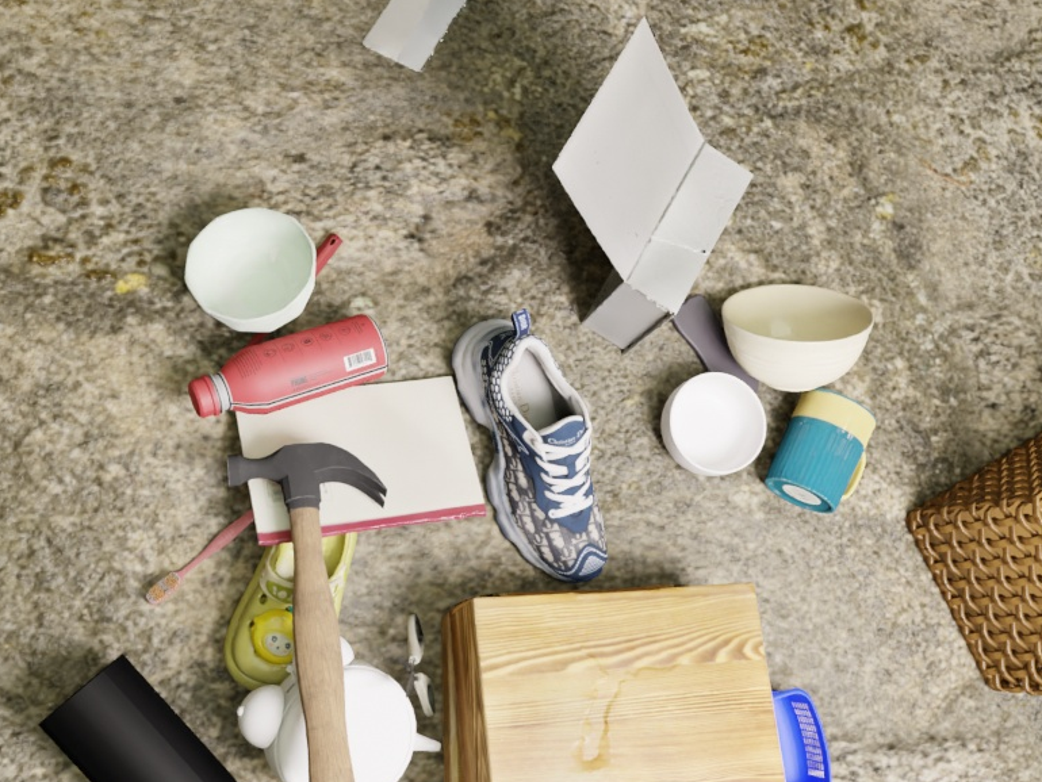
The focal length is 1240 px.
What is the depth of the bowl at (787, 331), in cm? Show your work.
Edge pixels: (722, 324), (873, 324)
Actual span across the view ≈ 15.5 cm
Span in the image = 873 − 722 = 151 px
Distance from the camera = focal length × actual span / span in the image = 1240 × 15.5 / 151 = 127.3 cm
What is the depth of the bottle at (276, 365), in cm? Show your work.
Edge pixels: (191, 398), (384, 343)
Actual span across the view ≈ 18.2 cm
Span in the image = √((384 − 191)² + (398 − 343)²) = 201 px
Distance from the camera = focal length × actual span / span in the image = 1240 × 18.2 / 201 = 112.3 cm
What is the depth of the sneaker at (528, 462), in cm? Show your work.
Edge pixels: (500, 318), (573, 581)
Actual span across the view ≈ 25.5 cm
Span in the image = √((573 − 500)² + (581 − 318)²) = 273 px
Distance from the camera = focal length × actual span / span in the image = 1240 × 25.5 / 273 = 115.8 cm
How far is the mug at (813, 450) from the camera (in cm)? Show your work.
Edge pixels: (846, 396), (801, 507)
Actual span across the view ≈ 12.5 cm
Span in the image = √((846 − 801)² + (507 − 396)²) = 120 px
Distance from the camera = focal length × actual span / span in the image = 1240 × 12.5 / 120 = 129.2 cm
